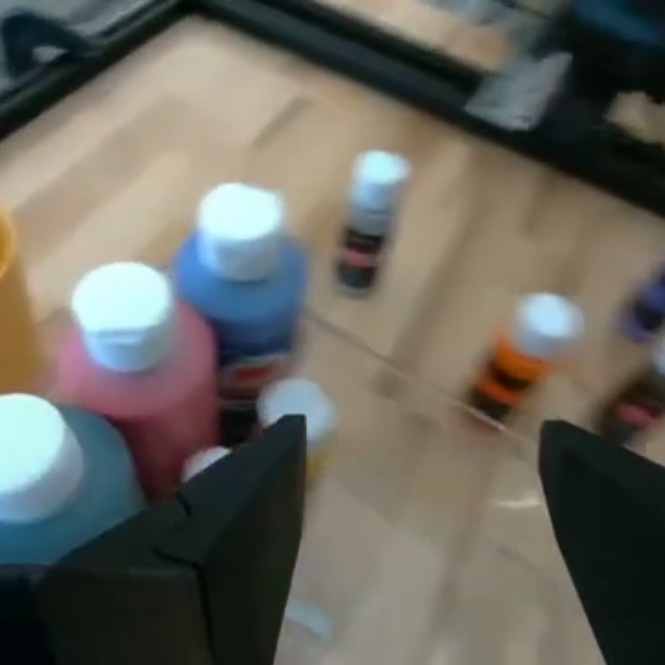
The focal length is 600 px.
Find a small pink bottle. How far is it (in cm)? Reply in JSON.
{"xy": [137, 357], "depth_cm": 17.7}
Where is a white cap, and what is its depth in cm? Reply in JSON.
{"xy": [15, 453], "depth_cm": 14.3}
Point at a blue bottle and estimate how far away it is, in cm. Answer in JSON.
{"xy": [39, 490], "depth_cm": 14.6}
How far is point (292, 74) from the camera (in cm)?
52.7
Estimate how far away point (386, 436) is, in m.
0.35
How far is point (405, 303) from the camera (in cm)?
40.7
